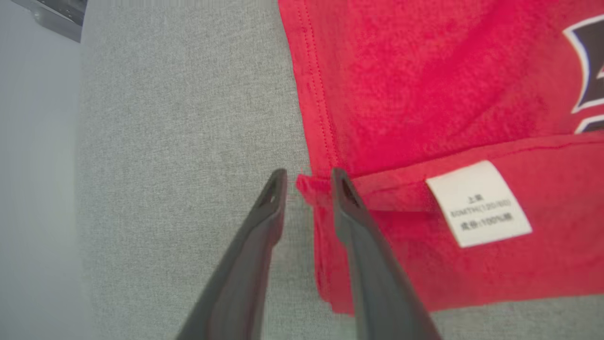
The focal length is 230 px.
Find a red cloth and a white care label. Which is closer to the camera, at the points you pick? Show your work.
Red cloth: at (441, 80), depth ≈ 13.0 cm
White care label: at (483, 213), depth ≈ 8.9 cm
Depths: 8.9 < 13.0
Answer: white care label
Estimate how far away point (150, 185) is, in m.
0.18
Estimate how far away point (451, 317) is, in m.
0.12
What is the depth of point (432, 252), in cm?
12.8
